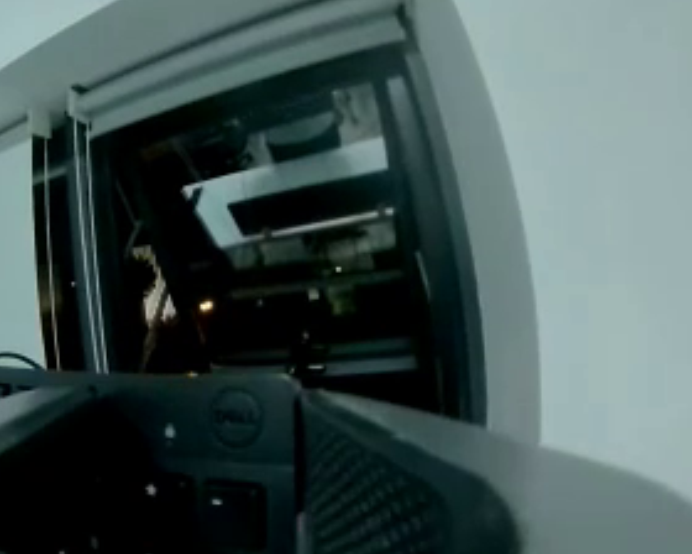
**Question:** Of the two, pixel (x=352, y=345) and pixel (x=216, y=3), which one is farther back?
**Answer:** Pixel (x=352, y=345)

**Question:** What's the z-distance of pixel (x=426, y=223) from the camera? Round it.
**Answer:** 69 cm

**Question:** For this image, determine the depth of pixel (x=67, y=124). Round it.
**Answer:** 66 cm

